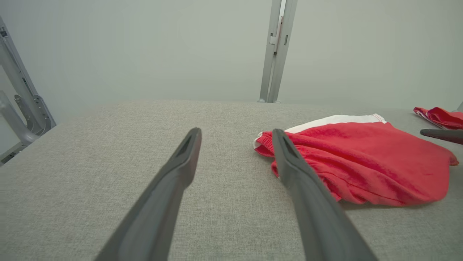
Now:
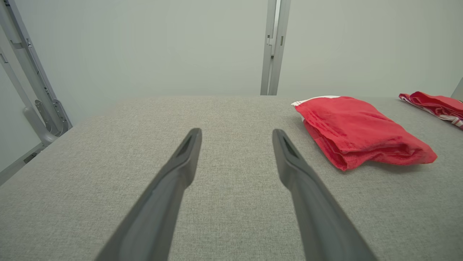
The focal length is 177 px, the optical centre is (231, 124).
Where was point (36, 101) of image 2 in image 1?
[15, 96]
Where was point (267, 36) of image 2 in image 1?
[270, 34]
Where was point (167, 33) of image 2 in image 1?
[159, 26]
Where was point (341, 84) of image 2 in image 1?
[346, 90]
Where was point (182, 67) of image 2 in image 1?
[174, 65]
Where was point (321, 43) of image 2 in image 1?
[328, 45]
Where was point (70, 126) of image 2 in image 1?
[53, 124]
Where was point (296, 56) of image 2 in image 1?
[300, 58]
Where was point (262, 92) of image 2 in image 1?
[261, 95]
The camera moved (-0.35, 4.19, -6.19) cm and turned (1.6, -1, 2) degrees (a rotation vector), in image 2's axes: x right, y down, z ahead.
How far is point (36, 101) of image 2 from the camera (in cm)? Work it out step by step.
Same point in image 1: (15, 96)
Lens distortion: too large to triangulate
Depth by eye ~ 80.6 cm
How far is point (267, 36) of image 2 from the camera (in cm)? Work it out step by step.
Same point in image 1: (270, 34)
Lens distortion: small
Corrected for the turn = (270, 34) rotated by (-1.6, 1, -2) degrees = (270, 38)
Disparity in x = 270 - 267 = 3 px, too small to triangulate
Depth by eye ~ 71.6 cm
